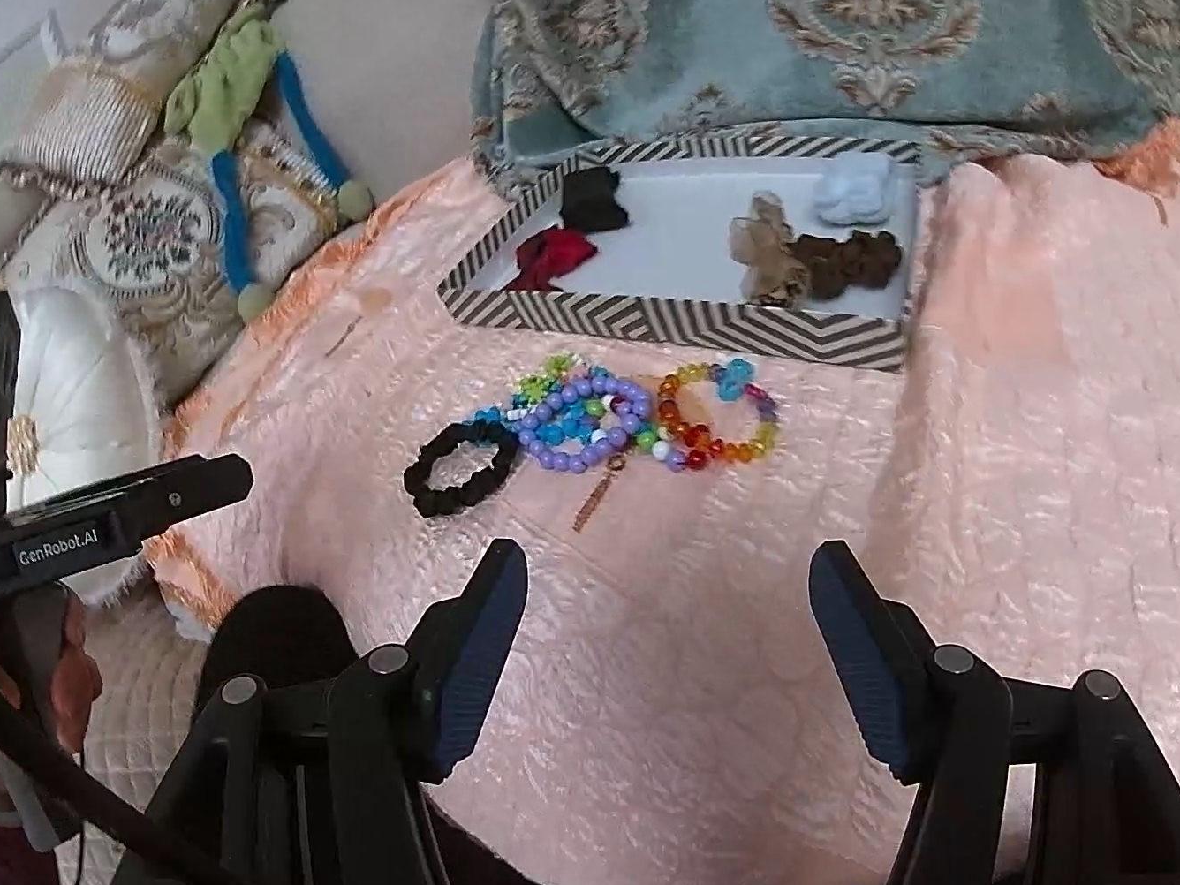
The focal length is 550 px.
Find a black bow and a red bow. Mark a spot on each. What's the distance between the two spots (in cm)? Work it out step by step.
Black bow: at (593, 199), depth ≈ 42.9 cm
Red bow: at (554, 256), depth ≈ 40.5 cm
Offset across the image ≈ 6.3 cm
Depth offset = 42.9 − 40.5 = 2.4 cm
Distance = √(offset across the image² + depth offset²) = √(6.3² + 2.4²) = 6.7 cm
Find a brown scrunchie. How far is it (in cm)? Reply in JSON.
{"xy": [857, 259], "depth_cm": 29.9}
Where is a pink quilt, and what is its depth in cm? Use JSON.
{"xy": [1051, 404], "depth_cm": 21.9}
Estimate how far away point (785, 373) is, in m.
0.29
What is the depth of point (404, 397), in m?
0.36
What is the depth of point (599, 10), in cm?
48.0
